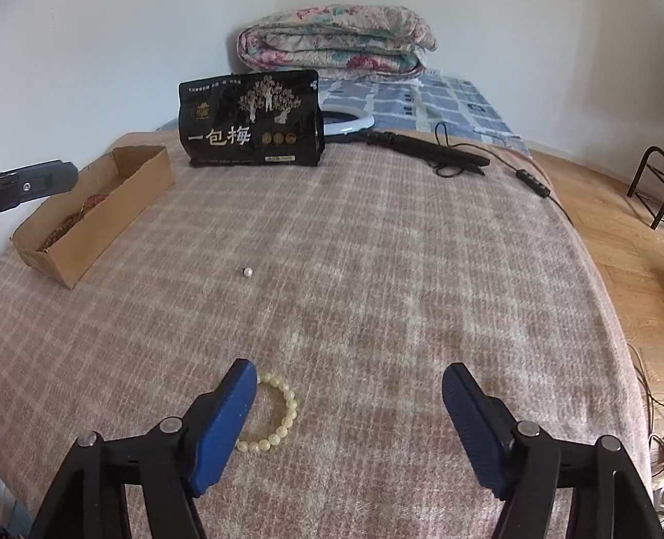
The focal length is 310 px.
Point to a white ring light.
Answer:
(349, 121)

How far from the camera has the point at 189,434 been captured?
0.221ft

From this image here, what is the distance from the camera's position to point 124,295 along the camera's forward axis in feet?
0.93

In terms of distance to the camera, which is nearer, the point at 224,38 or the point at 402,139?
the point at 402,139

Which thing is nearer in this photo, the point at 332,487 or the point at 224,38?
the point at 332,487

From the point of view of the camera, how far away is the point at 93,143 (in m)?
0.56

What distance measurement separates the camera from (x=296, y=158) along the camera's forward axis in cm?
45.9

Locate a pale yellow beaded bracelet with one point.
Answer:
(278, 414)

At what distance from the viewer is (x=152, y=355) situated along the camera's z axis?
23.5 cm

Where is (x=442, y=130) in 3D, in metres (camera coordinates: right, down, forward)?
(0.249, -0.323, 0.641)

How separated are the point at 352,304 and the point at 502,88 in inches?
64.78

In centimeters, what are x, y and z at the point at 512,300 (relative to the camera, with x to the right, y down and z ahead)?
(17.5, 2.9, 26.9)

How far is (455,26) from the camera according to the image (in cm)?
111.0

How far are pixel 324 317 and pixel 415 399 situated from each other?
10.1 cm

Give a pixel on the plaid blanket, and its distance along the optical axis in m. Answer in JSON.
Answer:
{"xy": [395, 282], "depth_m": 0.289}

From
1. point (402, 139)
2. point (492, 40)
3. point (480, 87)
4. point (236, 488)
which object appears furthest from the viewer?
point (480, 87)

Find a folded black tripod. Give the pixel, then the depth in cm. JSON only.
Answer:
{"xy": [428, 154], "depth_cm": 47.9}

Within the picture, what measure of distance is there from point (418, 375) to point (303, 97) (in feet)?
1.29

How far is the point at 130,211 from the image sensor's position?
37.4cm

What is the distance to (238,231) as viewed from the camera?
0.35 m

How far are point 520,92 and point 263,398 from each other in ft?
5.89
